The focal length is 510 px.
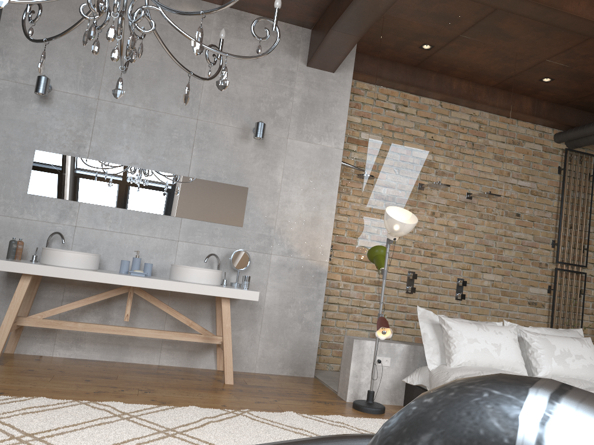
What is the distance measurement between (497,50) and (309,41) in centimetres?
181

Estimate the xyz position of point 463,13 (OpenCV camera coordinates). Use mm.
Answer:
(1433, -1808, 4436)

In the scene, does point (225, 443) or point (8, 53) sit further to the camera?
point (8, 53)

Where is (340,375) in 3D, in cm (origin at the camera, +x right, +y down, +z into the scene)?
(36, 128, 429)

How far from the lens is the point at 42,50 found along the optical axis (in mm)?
4408

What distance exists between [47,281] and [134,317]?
77 centimetres

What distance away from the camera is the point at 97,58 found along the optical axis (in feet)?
14.8

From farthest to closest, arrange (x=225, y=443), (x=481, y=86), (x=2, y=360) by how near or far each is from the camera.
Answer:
(x=481, y=86) → (x=2, y=360) → (x=225, y=443)

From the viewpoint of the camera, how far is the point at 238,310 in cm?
473

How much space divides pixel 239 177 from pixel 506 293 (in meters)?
2.72

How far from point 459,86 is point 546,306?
2.24 meters

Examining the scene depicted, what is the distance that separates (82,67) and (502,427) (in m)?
4.83

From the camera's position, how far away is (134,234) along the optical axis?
453cm

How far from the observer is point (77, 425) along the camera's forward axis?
2710mm

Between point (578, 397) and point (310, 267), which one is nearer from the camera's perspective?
point (578, 397)

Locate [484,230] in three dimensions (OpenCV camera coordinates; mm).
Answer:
(1731, 78, 4760)

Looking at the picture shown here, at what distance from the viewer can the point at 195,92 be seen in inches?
187

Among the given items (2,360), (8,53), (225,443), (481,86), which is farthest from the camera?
(481,86)

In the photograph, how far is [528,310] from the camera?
484cm

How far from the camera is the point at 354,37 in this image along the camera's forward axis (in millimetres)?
4502

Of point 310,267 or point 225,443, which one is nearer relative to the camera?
point 225,443

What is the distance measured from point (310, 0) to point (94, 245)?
286 cm

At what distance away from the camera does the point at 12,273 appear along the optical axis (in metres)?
4.24
